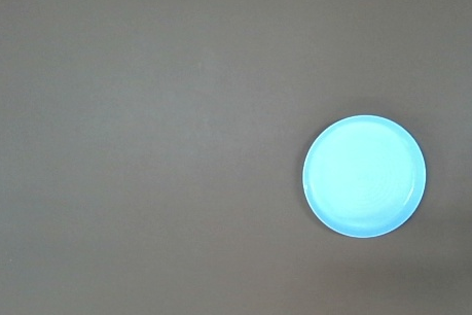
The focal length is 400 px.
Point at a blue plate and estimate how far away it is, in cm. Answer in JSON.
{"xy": [364, 167], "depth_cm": 61.1}
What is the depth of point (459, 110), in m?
0.598
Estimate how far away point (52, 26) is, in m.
0.618
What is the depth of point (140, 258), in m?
0.660
